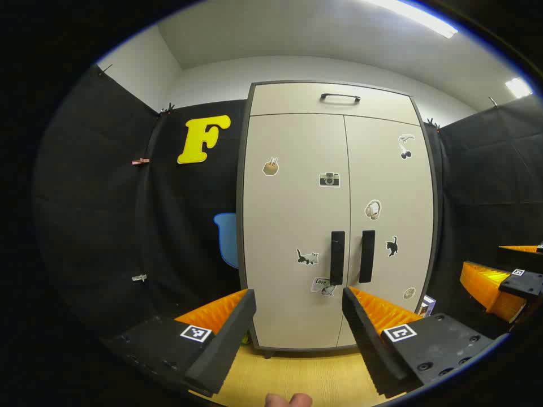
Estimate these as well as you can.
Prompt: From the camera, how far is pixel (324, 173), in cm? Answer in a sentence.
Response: Pixel (324, 173) is at a depth of 41.6 cm.

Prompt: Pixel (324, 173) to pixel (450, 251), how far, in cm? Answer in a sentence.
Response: The actual distance between pixel (324, 173) and pixel (450, 251) is close to 105.2 cm.

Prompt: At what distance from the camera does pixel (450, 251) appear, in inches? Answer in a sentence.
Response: Pixel (450, 251) sits 26.0 in from the camera.

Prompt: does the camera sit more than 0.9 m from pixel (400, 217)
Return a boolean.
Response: false

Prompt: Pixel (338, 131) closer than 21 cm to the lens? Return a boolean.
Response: false

